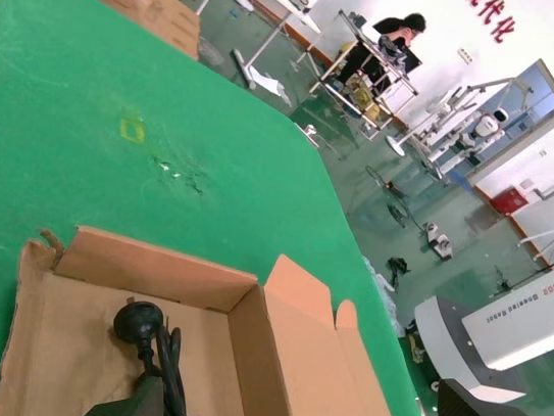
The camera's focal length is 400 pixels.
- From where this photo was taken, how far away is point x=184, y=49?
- 167.5 cm
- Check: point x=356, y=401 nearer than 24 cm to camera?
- no
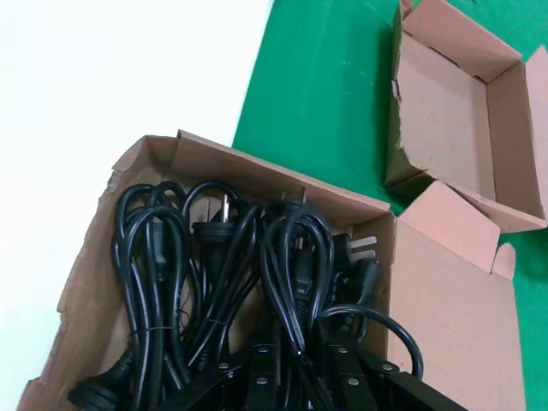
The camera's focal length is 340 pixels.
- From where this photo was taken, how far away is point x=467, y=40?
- 43.9 cm
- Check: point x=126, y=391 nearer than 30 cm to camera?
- yes
